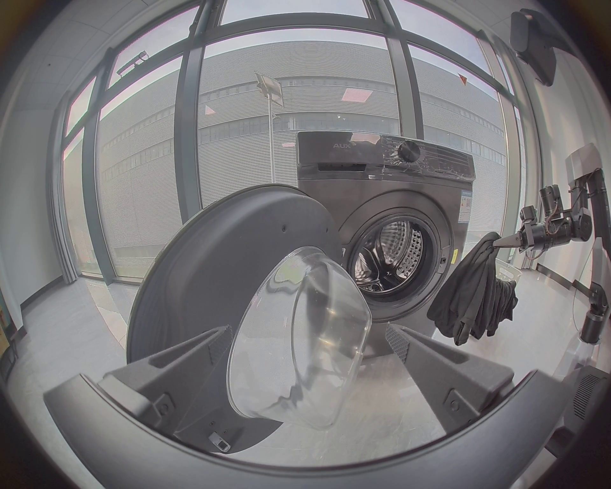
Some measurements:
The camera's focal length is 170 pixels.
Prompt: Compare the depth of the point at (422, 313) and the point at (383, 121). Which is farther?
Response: The point at (383, 121) is further.

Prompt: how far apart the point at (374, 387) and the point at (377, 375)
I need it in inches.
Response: 2.3in

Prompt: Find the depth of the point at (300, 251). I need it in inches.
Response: About 9.0in from the camera.

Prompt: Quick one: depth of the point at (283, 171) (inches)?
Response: Maybe 39.7in.

